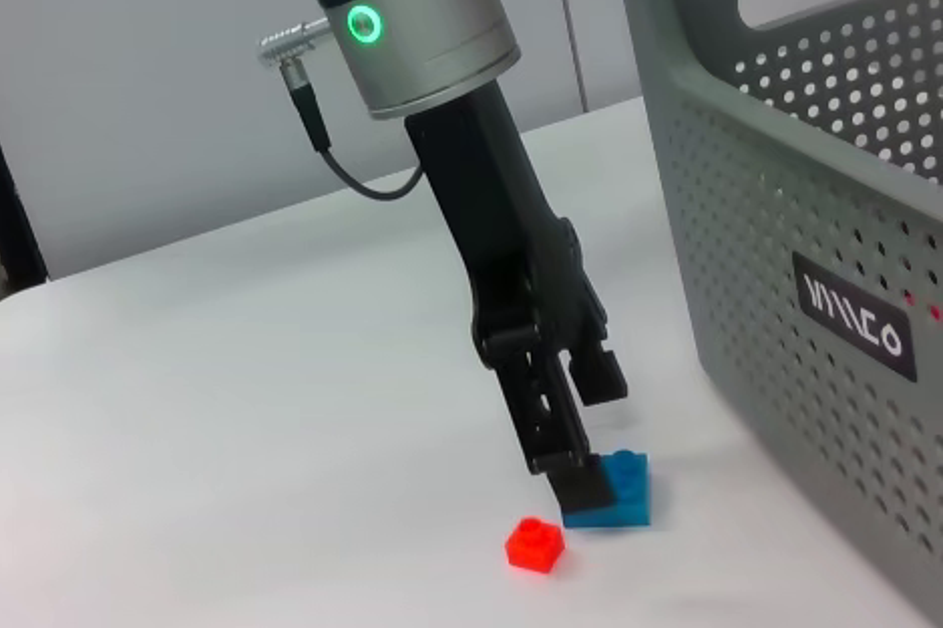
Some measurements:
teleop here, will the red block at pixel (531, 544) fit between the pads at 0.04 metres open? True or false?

True.

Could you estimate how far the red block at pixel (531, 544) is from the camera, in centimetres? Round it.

Looks like 44 centimetres.

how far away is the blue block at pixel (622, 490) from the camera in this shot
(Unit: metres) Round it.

About 0.45 metres.

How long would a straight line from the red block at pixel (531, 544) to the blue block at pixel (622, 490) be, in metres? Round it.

~0.04 metres

